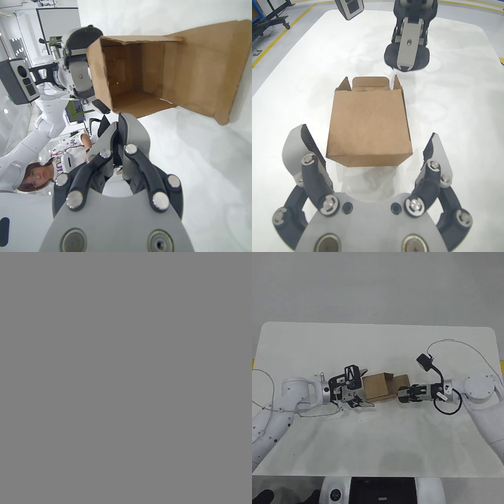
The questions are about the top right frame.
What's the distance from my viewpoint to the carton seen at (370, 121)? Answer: 0.113 m
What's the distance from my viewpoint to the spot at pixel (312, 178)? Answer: 0.067 m
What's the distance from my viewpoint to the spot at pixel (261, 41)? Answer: 1.582 m
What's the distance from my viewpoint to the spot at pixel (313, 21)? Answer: 1.729 m
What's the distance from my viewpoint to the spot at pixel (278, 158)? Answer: 0.175 m
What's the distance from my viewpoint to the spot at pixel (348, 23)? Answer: 0.371 m
